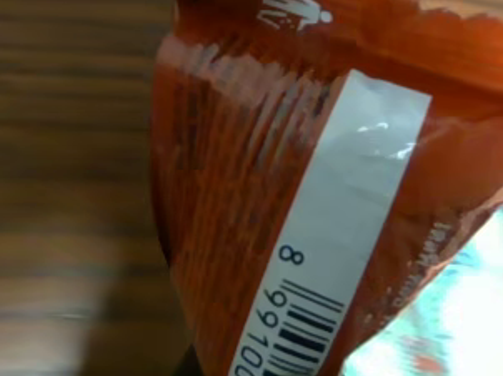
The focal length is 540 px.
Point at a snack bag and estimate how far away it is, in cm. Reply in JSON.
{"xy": [362, 115], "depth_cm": 5.5}
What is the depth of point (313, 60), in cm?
5.6
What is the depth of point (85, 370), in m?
0.127
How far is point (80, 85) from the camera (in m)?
0.124
